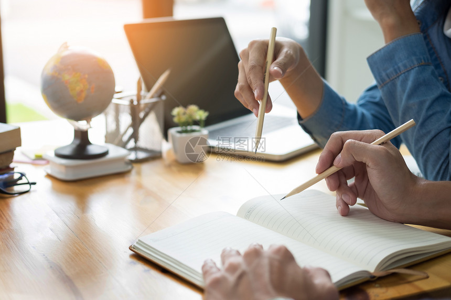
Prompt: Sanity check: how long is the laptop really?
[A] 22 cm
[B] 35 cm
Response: [B]

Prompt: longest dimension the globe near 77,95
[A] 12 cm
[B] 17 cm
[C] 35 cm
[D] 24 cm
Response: [B]

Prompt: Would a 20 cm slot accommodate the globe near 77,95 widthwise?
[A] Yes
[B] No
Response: [A]

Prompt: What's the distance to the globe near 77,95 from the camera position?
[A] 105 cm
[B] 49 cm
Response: [A]

